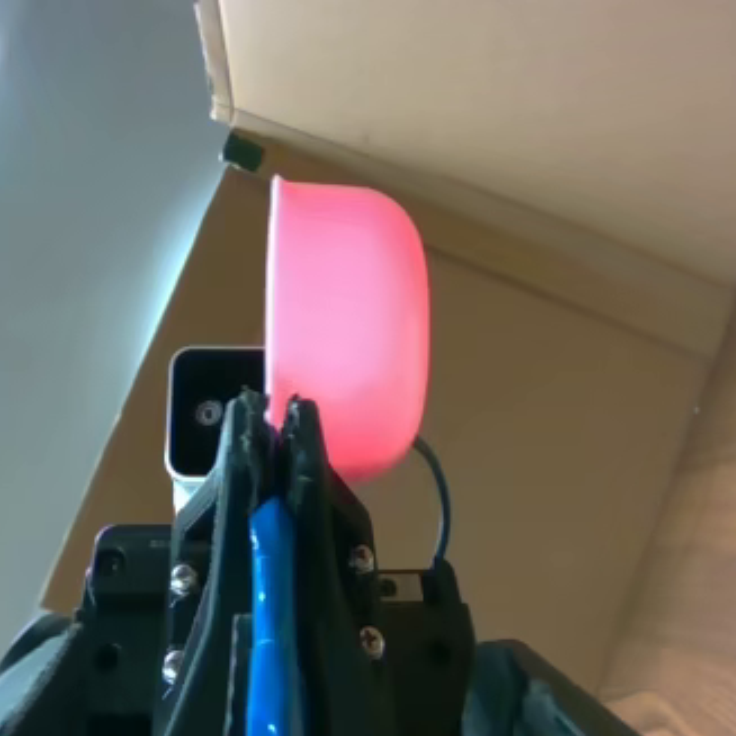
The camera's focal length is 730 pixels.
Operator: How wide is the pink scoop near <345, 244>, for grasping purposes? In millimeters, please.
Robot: My estimate is 35 mm.
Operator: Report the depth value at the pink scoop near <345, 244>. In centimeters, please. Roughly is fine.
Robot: That's 15 cm.
